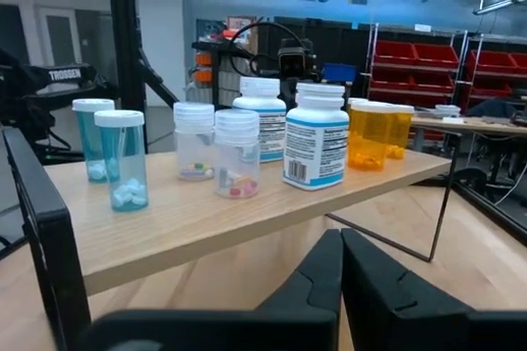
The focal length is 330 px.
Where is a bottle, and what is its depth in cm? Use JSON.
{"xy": [317, 121], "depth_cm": 24.8}
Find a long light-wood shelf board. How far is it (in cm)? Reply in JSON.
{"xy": [193, 223], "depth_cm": 19.5}
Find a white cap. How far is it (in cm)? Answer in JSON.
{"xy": [109, 118], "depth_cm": 18.8}
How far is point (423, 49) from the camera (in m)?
4.206
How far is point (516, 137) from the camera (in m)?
2.904
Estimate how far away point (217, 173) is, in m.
0.236
